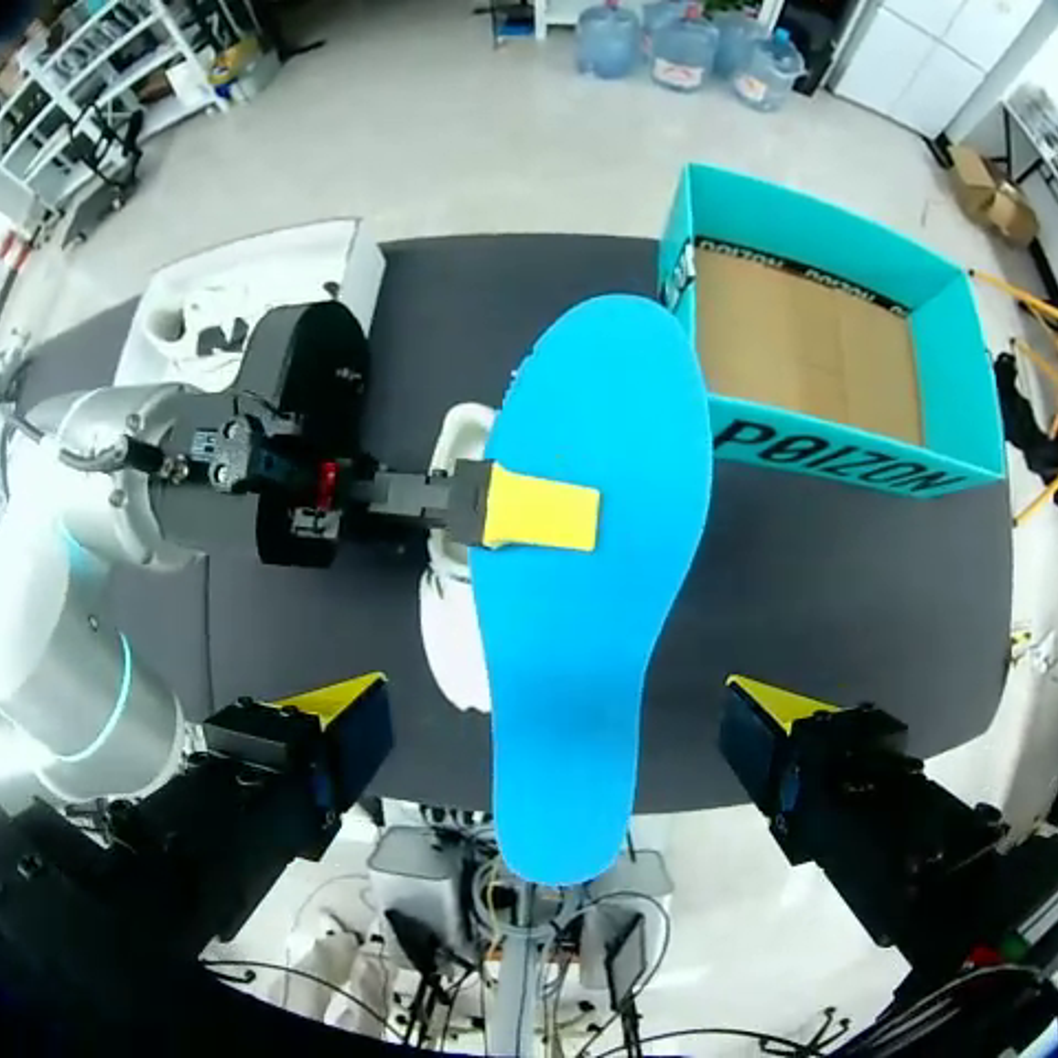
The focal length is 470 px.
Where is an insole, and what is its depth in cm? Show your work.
Location: (602, 413)
Endpoints: (472, 573), (673, 602)
Apparent size = √((673 − 472)² + (602 − 573)²) = 203 px
Actual size ≈ 7.4 cm
Distance from the camera = focal length × actual size / apparent size = 470 × 7.4 / 203 = 17.1 cm
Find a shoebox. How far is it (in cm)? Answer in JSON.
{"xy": [836, 331], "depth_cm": 50.2}
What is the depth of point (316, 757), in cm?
6.9
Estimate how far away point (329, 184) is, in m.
1.402
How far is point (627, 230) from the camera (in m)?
1.362
